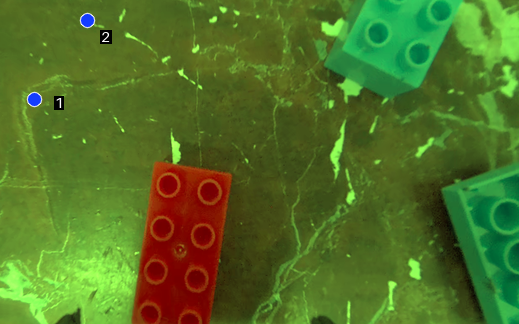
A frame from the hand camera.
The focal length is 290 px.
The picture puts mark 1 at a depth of 11.6 cm.
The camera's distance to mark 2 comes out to 12.0 cm.
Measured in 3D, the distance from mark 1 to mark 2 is 4.3 cm.
